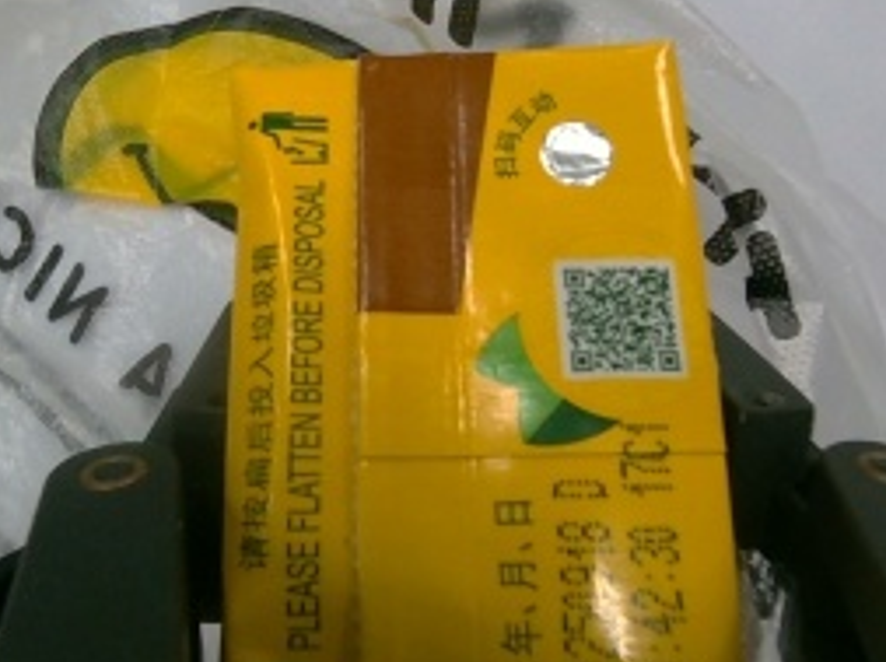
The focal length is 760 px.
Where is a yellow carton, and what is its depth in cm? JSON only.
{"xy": [481, 555], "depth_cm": 6.5}
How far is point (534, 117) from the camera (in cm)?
7.6
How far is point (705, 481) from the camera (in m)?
0.068
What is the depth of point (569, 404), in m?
0.069
